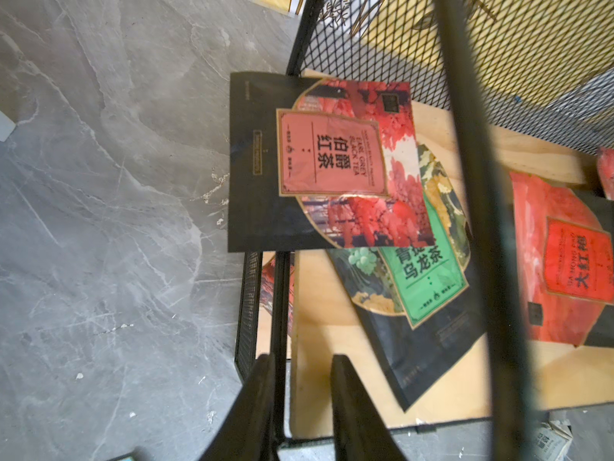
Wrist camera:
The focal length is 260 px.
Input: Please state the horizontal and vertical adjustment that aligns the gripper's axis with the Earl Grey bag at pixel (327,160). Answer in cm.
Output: 1.2 cm right, 6.3 cm up
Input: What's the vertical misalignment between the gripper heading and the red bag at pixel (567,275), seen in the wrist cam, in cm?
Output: 0.9 cm up
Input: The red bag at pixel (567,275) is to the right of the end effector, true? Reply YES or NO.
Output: YES
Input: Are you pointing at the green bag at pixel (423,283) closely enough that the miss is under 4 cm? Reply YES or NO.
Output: NO
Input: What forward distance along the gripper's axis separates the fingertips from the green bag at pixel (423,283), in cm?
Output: Roughly 2.4 cm
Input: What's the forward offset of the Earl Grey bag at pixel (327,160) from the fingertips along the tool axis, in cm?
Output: Roughly 4.4 cm
